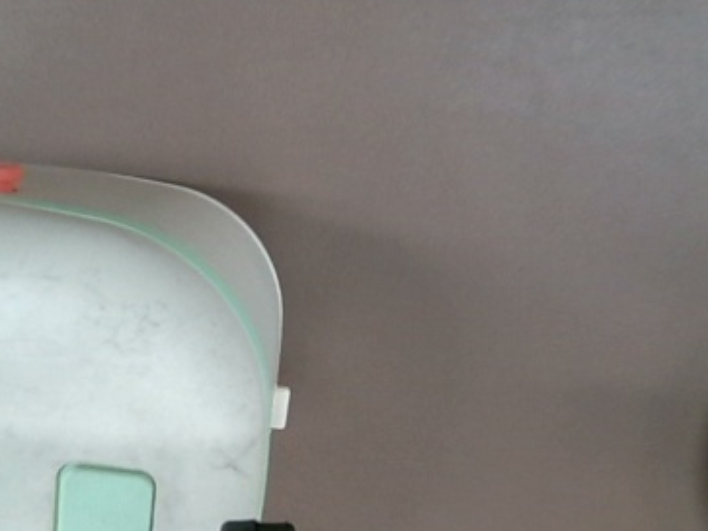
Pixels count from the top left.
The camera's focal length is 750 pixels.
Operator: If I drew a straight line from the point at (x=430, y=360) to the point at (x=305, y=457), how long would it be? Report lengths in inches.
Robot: 3.3
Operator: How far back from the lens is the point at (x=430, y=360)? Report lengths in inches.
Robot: 15.0
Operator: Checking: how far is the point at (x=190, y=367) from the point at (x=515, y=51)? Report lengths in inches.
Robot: 9.2
